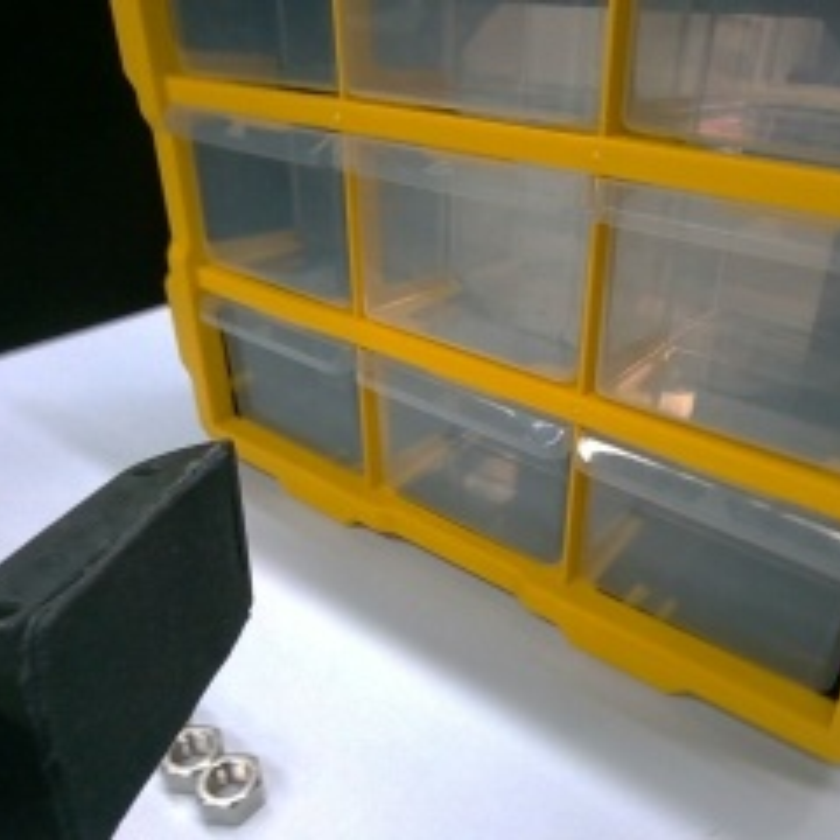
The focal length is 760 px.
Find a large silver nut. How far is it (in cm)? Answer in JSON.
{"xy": [229, 785], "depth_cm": 27.4}
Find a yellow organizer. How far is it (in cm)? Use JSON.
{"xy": [621, 253], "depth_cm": 26.1}
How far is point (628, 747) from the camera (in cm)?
29.2
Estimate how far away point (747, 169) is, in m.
0.222
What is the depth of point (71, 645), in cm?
6.3
